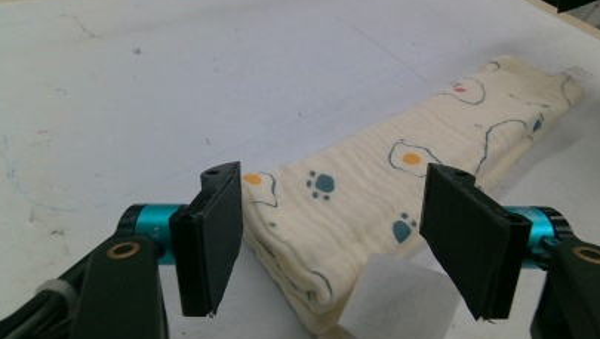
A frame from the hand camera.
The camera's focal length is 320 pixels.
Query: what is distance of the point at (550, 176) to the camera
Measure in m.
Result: about 0.230 m
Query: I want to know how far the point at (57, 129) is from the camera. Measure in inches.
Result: about 7.1 in
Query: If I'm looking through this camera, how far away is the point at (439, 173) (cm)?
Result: about 9.5 cm
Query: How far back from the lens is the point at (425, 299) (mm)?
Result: about 112 mm
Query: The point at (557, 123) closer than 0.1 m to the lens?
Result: nope
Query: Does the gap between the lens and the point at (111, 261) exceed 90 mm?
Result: nope
